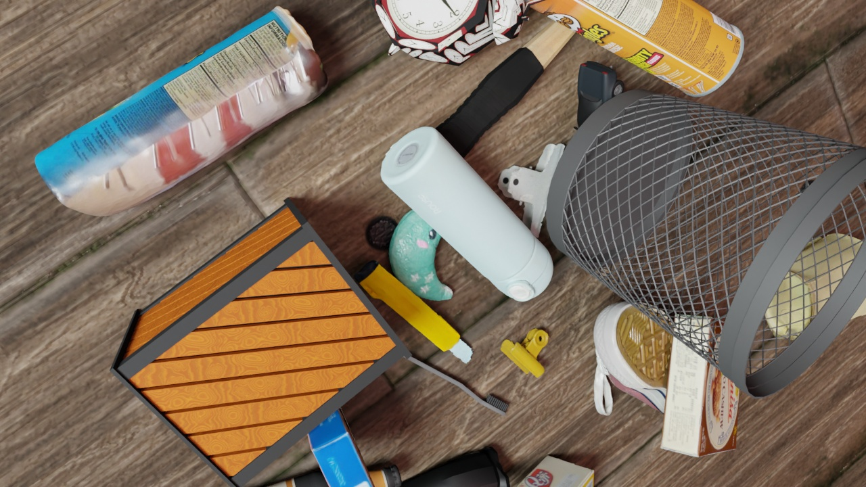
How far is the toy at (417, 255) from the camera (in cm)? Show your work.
Edges: (410, 210), (429, 300)
Physical span across the line of sight ≈ 9.2 cm
Span in pixels = √((429 − 410)² + (300 − 210)²) = 92 px
Focal length ≈ 620 px
Depth = focal length × physical span / span in pixels = 620 × 9.2 / 92 = 62.0 cm
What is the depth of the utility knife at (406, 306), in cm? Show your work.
Edges: (361, 268), (470, 360)
Physical span across the line of sight ≈ 14.6 cm
Span in pixels = √((470 − 361)² + (360 − 268)²) = 143 px
Depth = focal length × physical span / span in pixels = 620 × 14.6 / 143 = 63.3 cm
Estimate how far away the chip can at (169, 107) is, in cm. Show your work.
Edges: (57, 197), (311, 40)
Physical span across the line of sight ≈ 24.7 cm
Span in pixels = √((311 − 57)² + (197 − 40)²) = 299 px
Depth = focal length × physical span / span in pixels = 620 × 24.7 / 299 = 51.2 cm
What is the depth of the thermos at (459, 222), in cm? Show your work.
Edges: (396, 141), (545, 289)
Physical span across the line of sight ≈ 20.0 cm
Span in pixels = √((545 − 396)² + (289 − 141)²) = 210 px
Depth = focal length × physical span / span in pixels = 620 × 20.0 / 210 = 59.0 cm
